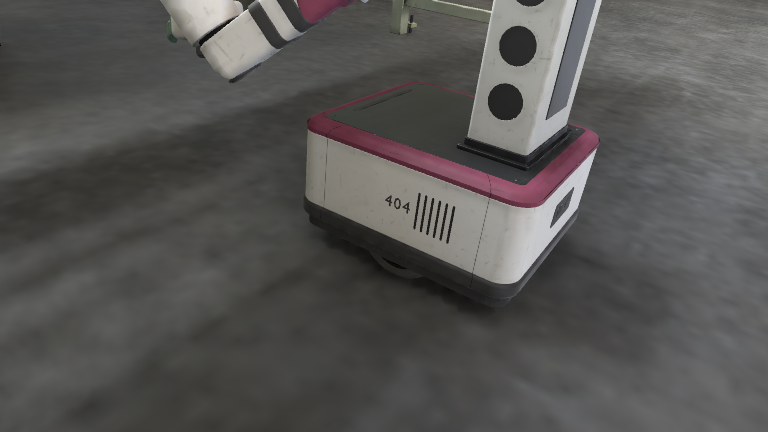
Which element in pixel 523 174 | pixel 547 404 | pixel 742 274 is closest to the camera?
pixel 547 404

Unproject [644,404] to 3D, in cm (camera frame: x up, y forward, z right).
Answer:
(-26.3, 75.4, 36.3)

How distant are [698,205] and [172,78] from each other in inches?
62.74

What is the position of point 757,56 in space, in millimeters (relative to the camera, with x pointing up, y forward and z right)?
(976, 3312, 2286)

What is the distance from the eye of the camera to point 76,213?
3.352ft

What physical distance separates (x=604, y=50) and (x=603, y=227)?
213.2 cm

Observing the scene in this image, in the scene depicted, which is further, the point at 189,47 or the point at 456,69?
the point at 456,69

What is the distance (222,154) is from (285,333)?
2.141ft

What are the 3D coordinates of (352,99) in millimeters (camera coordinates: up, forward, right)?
(383, 1780, -104)

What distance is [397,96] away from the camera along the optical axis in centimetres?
106.0

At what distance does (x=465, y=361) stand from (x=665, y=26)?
4125 mm

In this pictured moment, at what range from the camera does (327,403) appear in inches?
27.50

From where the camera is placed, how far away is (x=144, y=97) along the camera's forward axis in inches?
62.78

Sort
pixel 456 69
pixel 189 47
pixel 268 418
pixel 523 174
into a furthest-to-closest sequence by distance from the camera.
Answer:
pixel 456 69, pixel 189 47, pixel 523 174, pixel 268 418

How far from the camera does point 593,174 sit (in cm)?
144.5

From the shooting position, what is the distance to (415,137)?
2.887ft

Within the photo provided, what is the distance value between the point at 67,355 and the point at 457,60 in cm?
204.1

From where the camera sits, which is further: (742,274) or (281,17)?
(742,274)

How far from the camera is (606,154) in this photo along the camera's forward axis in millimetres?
1585

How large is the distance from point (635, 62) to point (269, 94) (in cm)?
199.5

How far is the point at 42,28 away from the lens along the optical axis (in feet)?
7.03

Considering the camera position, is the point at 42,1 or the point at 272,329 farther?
the point at 42,1

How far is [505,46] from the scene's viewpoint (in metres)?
0.77
